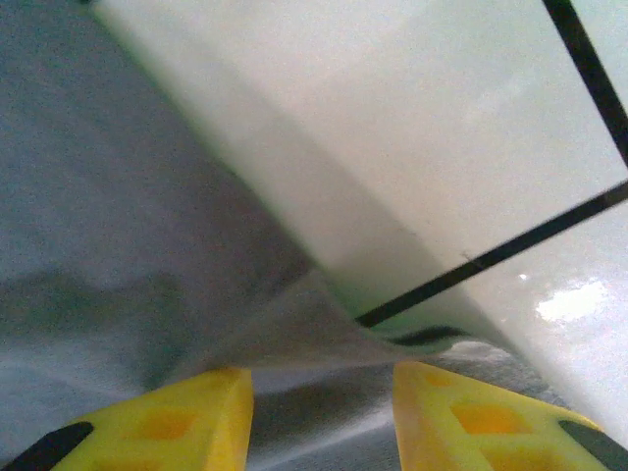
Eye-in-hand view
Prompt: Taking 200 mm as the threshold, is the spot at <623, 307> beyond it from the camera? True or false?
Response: false

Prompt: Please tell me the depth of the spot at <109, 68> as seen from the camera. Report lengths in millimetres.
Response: 92 mm

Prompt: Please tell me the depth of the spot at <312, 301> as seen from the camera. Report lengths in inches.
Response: 3.8 in

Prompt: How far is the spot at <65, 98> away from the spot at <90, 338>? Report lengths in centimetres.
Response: 6.6 cm

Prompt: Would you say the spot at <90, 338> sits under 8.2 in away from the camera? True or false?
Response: true

